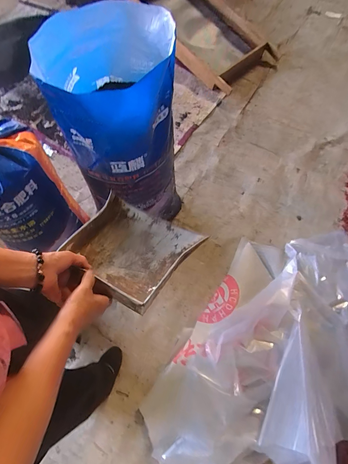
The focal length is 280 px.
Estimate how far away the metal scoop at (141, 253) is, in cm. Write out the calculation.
Edge pixels: (58, 250), (207, 237)
True size ≈ 32.2 cm
Size in pixels = sqrt((207 - 58)^2 + (250 - 237)^2) = 150 px
Depth = focal length * true size / size in pixels = 280 * 32.2 / 150 = 60.1 cm
